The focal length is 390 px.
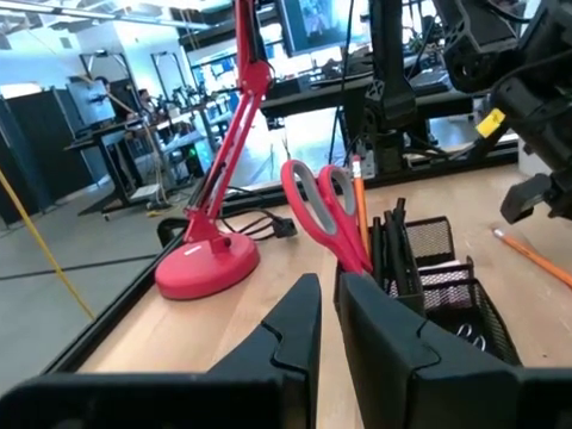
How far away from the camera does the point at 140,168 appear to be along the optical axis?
4544mm

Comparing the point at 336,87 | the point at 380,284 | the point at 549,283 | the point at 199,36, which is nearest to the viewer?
the point at 380,284

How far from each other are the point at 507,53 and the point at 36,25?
5676mm

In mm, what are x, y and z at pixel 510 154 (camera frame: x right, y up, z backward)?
(371, 99, -630)

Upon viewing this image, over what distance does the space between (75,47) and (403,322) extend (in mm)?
5719

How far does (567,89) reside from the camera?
364 mm

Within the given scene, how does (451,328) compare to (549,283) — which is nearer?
(451,328)

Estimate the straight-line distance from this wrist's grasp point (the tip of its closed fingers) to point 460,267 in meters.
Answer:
0.255

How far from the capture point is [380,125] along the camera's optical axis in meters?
0.656

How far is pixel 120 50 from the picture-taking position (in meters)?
4.737

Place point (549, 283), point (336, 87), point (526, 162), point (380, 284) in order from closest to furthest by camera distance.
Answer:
point (380, 284), point (549, 283), point (526, 162), point (336, 87)

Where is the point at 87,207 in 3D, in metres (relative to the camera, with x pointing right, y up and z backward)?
(-2.441, 0.079, -4.757)

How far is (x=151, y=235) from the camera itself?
11.029 feet

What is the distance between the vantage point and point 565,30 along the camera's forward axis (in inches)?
12.97

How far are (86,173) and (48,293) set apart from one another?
2804 mm

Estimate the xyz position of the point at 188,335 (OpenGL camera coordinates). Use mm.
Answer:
(-105, -131, -418)

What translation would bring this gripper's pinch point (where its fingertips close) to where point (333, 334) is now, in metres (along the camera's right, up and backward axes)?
(0.033, -0.092, -0.250)

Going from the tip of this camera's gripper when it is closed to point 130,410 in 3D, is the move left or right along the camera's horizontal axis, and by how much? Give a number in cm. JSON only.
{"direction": "left", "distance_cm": 2.6}

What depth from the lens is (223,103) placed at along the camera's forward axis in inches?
189.35

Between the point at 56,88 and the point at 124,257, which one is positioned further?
the point at 56,88

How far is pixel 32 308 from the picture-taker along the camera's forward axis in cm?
258.3

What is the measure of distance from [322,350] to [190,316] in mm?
183

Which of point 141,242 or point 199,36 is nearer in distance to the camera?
point 141,242

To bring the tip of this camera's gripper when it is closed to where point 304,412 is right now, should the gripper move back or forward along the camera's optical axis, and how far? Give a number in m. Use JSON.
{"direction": "back", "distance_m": 0.048}

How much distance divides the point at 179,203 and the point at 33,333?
2061 mm

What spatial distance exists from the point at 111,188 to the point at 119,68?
1.554 m

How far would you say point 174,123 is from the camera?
4.569 metres
